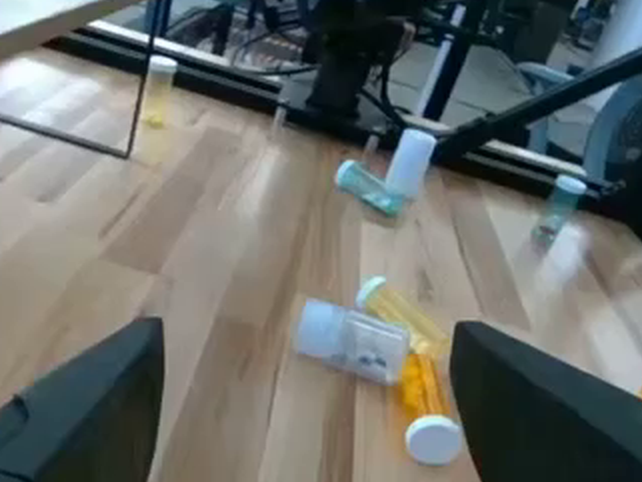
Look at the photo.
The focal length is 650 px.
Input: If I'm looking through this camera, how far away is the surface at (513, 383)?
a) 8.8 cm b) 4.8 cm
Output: a) 8.8 cm
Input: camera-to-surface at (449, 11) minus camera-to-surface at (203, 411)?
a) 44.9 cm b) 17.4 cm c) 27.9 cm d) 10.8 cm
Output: c) 27.9 cm
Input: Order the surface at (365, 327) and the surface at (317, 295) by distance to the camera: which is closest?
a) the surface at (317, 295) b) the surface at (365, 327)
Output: b) the surface at (365, 327)
